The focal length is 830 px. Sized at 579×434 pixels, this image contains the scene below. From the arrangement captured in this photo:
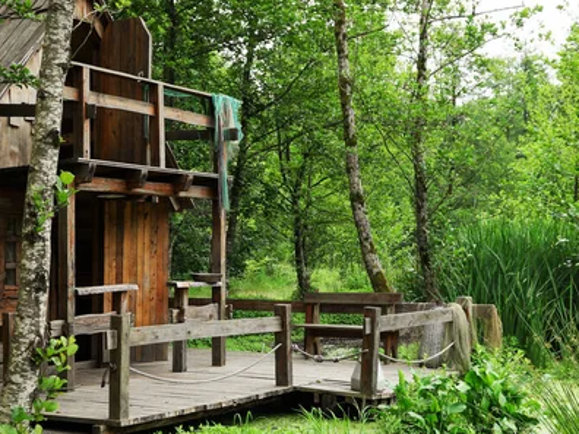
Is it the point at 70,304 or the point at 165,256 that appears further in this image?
the point at 165,256

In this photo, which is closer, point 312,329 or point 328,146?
point 312,329

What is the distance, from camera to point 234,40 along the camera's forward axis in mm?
19318

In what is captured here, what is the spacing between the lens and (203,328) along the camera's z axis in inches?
360

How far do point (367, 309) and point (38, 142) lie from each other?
5.34 m

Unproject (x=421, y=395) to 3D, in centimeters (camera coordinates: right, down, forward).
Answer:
(138, 186, 862)

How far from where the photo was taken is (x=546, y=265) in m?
14.0

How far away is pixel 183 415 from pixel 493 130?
9409mm

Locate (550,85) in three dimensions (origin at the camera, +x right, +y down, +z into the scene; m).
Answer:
(9.12, -4.60, 29.23)

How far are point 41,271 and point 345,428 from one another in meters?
4.06

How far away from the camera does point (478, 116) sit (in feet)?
67.0

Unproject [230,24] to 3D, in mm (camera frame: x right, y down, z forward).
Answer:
(-1306, -4258, 18574)

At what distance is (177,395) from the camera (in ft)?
30.6

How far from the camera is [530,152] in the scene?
80.2 ft

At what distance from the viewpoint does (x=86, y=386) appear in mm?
10042

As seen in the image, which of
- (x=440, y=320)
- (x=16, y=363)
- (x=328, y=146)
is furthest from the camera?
(x=328, y=146)

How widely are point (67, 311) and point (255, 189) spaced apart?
11.6 m

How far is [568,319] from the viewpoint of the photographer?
13.7 meters

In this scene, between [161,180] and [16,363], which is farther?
[161,180]

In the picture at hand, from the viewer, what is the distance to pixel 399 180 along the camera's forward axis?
84.7ft

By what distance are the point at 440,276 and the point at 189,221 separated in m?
7.51

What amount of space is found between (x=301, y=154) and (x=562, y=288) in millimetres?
8668

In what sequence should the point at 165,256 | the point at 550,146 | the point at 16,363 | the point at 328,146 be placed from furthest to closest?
the point at 328,146
the point at 550,146
the point at 165,256
the point at 16,363
